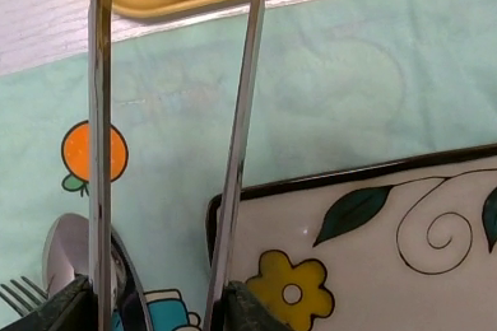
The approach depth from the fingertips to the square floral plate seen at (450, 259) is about 6.7 centimetres.
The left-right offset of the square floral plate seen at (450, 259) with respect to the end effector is 14.2 centimetres right.
